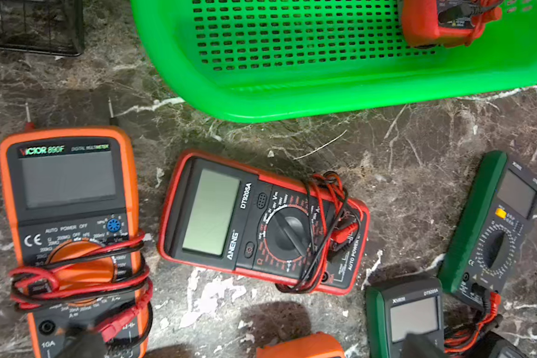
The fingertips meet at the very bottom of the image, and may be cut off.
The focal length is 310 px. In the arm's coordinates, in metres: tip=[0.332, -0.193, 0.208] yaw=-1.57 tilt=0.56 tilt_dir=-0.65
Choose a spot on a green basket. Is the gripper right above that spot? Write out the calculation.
Green basket: at (265, 49)
Where the gripper would land: (180, 236)
Gap right in the image ≈ 0.080 m
Gap up in the image ≈ 0.150 m
Image right, in the arm's axes = (cos(yaw), sin(yaw)) = (cos(-1.57), sin(-1.57)) = (0.001, -1.000)
Image up, in the arm's axes = (-sin(yaw), cos(yaw)) = (1.000, 0.001)
Move = gap right · image right + gap up · image up = 0.080 · (0.001, -1.000) + 0.150 · (1.000, 0.001) = (0.150, -0.080) m
New position = tip + move = (0.332, -0.193) + (0.150, -0.080) = (0.482, -0.273) m
Length of the move = √(0.150² + (-0.080)²) = 0.170 m
Lined up (within 0.02 m)? 0.170 ≥ 0.02, so no
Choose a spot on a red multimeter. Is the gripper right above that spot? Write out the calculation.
Red multimeter: at (244, 224)
Where the gripper would land: (180, 236)
Gap right in the image ≈ 0.051 m
Gap up in the image ≈ 0.006 m
Image right, in the arm's axes = (cos(yaw), sin(yaw)) = (cos(-1.57), sin(-1.57)) = (0.001, -1.000)
Image up, in the arm's axes = (-sin(yaw), cos(yaw)) = (1.000, 0.001)
Move = gap right · image right + gap up · image up = 0.051 · (0.001, -1.000) + 0.006 · (1.000, 0.001) = (0.006, -0.051) m
New position = tip + move = (0.332, -0.193) + (0.006, -0.051) = (0.338, -0.244) m
Length of the move = √(0.006² + (-0.051)²) = 0.051 m
Lined up (within 0.02 m)? 0.051 ≥ 0.02, so no
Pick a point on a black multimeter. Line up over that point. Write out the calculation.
Black multimeter: at (405, 307)
Where the gripper would land: (180, 236)
Gap right in the image ≈ 0.232 m
Gap up in the image ≈ -0.089 m
Image right, in the arm's axes = (cos(yaw), sin(yaw)) = (cos(-1.57), sin(-1.57)) = (0.001, -1.000)
Image up, in the arm's axes = (-sin(yaw), cos(yaw)) = (1.000, 0.001)
Move = gap right · image right + gap up · image up = 0.232 · (0.001, -1.000) + (-0.089) · (1.000, 0.001) = (-0.089, -0.232) m
New position = tip + move = (0.332, -0.193) + (-0.089, -0.232) = (0.243, -0.425) m
Length of the move = √((-0.089)² + (-0.232)²) = 0.248 m
Lined up already (within 0.02 m)? 0.248 ≥ 0.02, so no
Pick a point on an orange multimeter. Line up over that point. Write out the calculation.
Orange multimeter: at (82, 286)
Where the gripper would land: (180, 236)
Gap right in the image ≈ -0.066 m
Gap up in the image ≈ -0.024 m
Image right, in the arm's axes = (cos(yaw), sin(yaw)) = (cos(-1.57), sin(-1.57)) = (0.001, -1.000)
Image up, in the arm's axes = (-sin(yaw), cos(yaw)) = (1.000, 0.001)
Move = gap right · image right + gap up · image up = -0.066 · (0.001, -1.000) + (-0.024) · (1.000, 0.001) = (-0.024, 0.066) m
New position = tip + move = (0.332, -0.193) + (-0.024, 0.066) = (0.308, -0.127) m
Length of the move = √((-0.024)² + 0.066²) = 0.070 m
Lined up already (within 0.02 m)? 0.070 ≥ 0.02, so no
